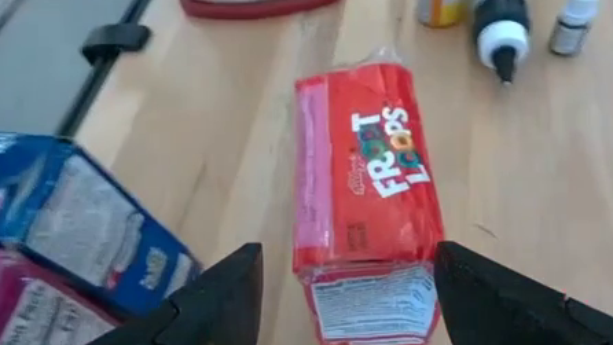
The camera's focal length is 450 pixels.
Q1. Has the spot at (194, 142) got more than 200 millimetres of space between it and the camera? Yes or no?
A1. Yes.

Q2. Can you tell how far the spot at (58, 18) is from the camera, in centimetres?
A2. 187.1 centimetres.

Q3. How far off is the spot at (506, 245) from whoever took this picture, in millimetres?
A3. 228 millimetres.

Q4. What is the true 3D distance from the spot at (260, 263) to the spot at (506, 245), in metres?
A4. 0.173 metres.

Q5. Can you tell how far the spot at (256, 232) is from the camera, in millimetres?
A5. 257 millimetres.

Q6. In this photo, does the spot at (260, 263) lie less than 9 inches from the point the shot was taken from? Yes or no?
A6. Yes.

